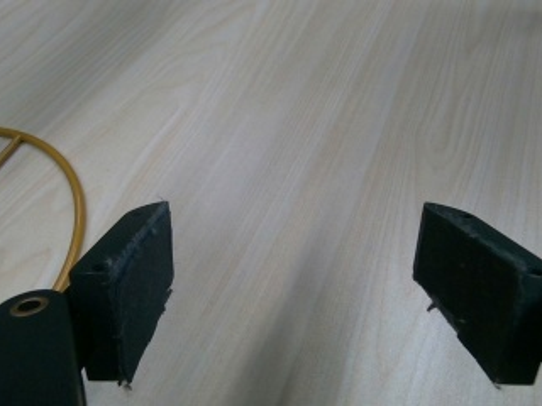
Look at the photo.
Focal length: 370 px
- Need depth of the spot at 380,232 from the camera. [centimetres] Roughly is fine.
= 19
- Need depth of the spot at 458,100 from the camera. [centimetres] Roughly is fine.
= 25
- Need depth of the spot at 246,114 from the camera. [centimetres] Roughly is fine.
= 23
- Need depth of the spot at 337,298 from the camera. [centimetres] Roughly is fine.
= 18
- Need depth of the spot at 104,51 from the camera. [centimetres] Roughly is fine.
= 26
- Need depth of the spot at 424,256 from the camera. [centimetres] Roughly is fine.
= 10
